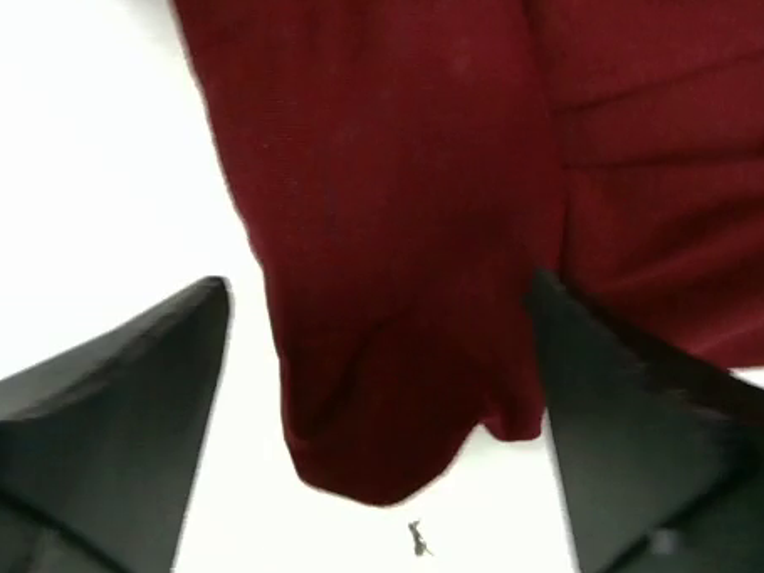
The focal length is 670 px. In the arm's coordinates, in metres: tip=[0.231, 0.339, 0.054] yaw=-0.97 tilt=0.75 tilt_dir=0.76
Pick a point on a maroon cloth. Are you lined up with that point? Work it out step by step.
Maroon cloth: at (605, 39)
Going straight down, the gripper lands at: (386, 276)
Gap right in the image ≈ 0.049 m
Gap up in the image ≈ 0.054 m
Image right, in the arm's axes = (cos(yaw), sin(yaw)) = (cos(-0.97), sin(-0.97)) = (0.565, -0.825)
Image up, in the arm's axes = (-sin(yaw), cos(yaw)) = (0.825, 0.565)
Move = gap right × image right + gap up × image up = 0.049 × (0.565, -0.825) + 0.054 × (0.825, 0.565) = (0.072, -0.010) m
Goal = tip + move = (0.231, 0.339) + (0.072, -0.010) = (0.303, 0.329) m
Distance to move = √(0.072² + (-0.010)²) = 0.073 m
Lined up (within 0.02 m)? 0.073 ≥ 0.02, so no
